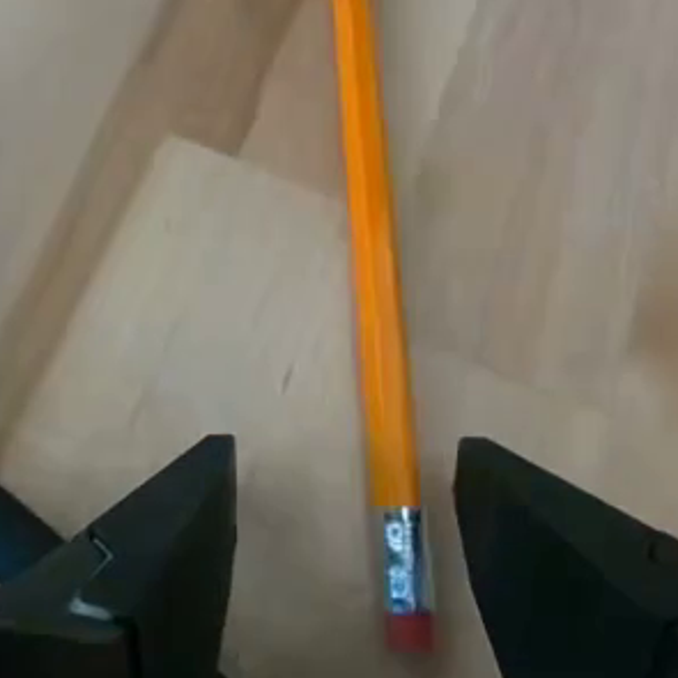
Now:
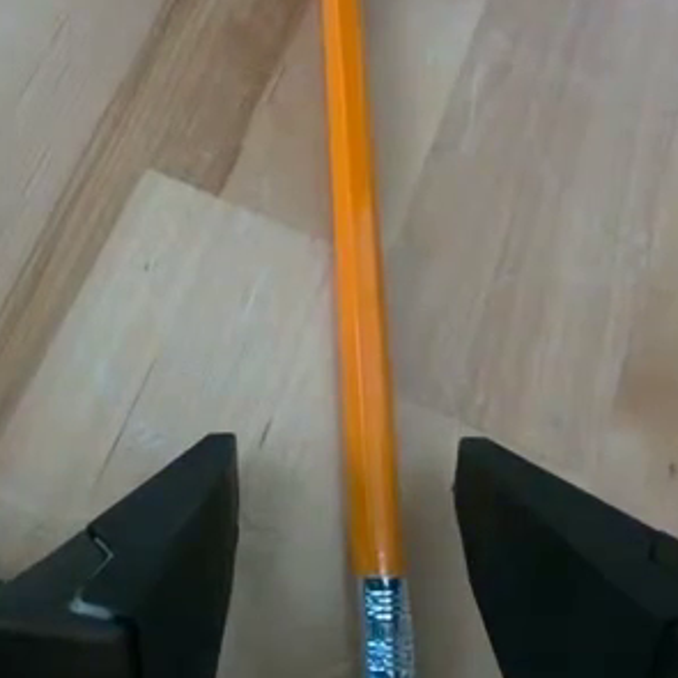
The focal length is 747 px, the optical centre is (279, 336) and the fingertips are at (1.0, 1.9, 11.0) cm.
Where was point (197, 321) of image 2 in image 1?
[218, 278]
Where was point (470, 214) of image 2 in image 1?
[481, 165]
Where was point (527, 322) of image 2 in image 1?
[539, 267]
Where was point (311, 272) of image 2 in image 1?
[326, 229]
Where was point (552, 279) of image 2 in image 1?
[564, 224]
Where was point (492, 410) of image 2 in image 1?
[507, 353]
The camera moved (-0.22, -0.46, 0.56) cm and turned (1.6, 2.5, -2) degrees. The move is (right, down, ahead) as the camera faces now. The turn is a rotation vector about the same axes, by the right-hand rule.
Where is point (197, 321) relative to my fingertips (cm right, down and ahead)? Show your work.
In image 1: (218, 278)
Lens distortion: small
With the camera's turn undone = (218, 278) rotated by (-1.6, -2.5, 2) degrees = (187, 296)
Shift in y = 296 - 321 = -25 px
Pixels from centre = 296 - 336 = -40 px
Depth = (focal length * move down - pixels from centre * move ahead) / shift = (747 * (-0.46) - (-40) * 0.56) / (-25) = (-343.62 - (-22.4)) / (-25) = -321.22 / (-25) = 12.8 cm
Right of the camera = (x - centre x) * depth / focal length = (197 - 279) * 12.8 / 747 = -1.4 cm
Down from the camera = (y - centre y) * depth / focal length = (321 - 336) * 12.8 / 747 = -0.3 cm
From the fingertips = (right, down, depth) - fingertips = (-1.4, -0.3, 12.8) - (1.0, 1.9, 11.0) = (-2.4, -2.2, 1.8) cm
Between the fingers? no
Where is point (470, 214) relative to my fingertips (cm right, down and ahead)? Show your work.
In image 1: (481, 165)
Lens distortion: small
With the camera's turn undone = (481, 165) rotated by (-1.6, -2.5, 2) degrees = (451, 195)
Shift in x = 451 - 470 = -19 px
Pixels from centre = 451 - 279 = 172 px
Depth = (focal length * move right - pixels from centre * move ahead) / shift = (747 * (-0.22) - 172 * 0.56) / (-19) = (-164.34 - 96.32) / (-19) = -260.66 / (-19) = 13.7 cm
Right of the camera = (x - centre x) * depth / focal length = (470 - 279) * 13.7 / 747 = 3.5 cm
Down from the camera = (y - centre y) * depth / focal length = (214 - 336) * 13.7 / 747 = -2.2 cm
From the fingertips = (right, down, depth) - fingertips = (3.5, -2.2, 13.7) - (1.0, 1.9, 11.0) = (2.5, -4.1, 2.7) cm
Between the fingers? no
